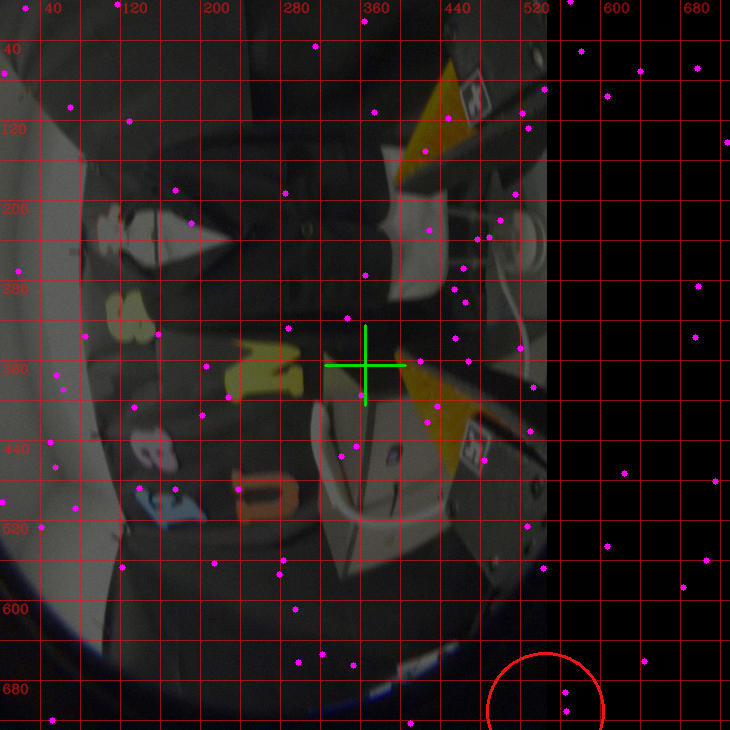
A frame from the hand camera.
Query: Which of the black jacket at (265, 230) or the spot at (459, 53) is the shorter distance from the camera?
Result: The spot at (459, 53)
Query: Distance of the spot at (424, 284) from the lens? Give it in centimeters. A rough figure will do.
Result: 57 centimetres
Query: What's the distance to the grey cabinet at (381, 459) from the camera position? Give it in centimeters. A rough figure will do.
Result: 49 centimetres
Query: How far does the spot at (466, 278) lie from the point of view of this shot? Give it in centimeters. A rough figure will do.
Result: 93 centimetres
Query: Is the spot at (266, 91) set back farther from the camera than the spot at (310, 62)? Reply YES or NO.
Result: YES
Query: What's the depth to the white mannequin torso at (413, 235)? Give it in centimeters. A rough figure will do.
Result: 53 centimetres
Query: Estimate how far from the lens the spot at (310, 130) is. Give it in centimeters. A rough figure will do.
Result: 46 centimetres
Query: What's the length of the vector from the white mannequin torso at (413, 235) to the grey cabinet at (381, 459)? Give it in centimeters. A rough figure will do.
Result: 46 centimetres
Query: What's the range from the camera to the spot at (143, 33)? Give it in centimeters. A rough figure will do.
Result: 25 centimetres
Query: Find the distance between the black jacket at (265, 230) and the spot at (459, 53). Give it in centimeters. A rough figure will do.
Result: 54 centimetres
